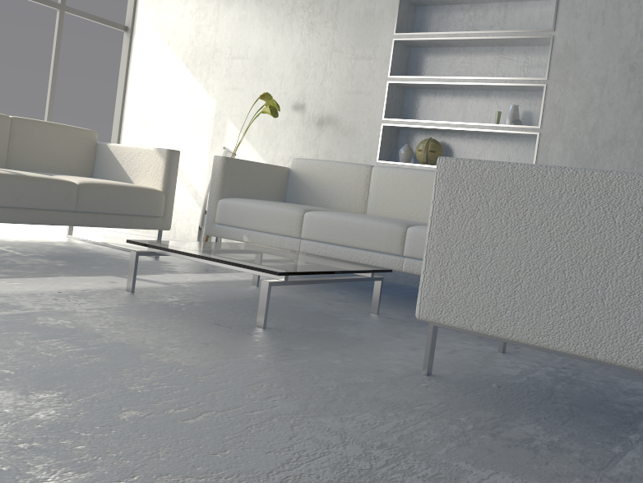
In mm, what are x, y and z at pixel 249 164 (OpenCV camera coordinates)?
(-406, -431, 4086)

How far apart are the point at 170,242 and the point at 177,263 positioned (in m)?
0.94

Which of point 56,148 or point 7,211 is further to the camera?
point 56,148

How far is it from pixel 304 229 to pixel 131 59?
3824mm

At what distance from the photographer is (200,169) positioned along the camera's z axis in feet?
16.8

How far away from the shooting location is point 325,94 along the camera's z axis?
14.9ft

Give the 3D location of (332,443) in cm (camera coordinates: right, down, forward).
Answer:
(2, 37, 137)

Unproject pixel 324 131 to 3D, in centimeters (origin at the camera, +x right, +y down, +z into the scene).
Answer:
(2, -69, 455)

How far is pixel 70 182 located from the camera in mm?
3359

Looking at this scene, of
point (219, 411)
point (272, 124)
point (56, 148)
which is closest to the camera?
point (219, 411)

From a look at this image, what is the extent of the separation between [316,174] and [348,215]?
2.80 ft

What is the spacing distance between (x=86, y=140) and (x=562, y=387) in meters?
3.02

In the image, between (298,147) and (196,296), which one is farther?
(298,147)

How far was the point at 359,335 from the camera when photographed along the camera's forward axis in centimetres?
248

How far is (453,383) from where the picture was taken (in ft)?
6.47

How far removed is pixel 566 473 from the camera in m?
1.39

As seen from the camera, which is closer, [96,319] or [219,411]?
[219,411]

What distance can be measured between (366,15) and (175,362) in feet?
10.4

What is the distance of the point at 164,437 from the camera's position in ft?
4.16

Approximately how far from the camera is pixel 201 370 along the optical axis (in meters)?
1.74

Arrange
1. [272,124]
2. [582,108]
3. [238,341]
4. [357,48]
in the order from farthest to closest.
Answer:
[272,124]
[357,48]
[582,108]
[238,341]

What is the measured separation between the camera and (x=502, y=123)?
4148 mm

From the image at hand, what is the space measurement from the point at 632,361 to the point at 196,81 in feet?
13.4
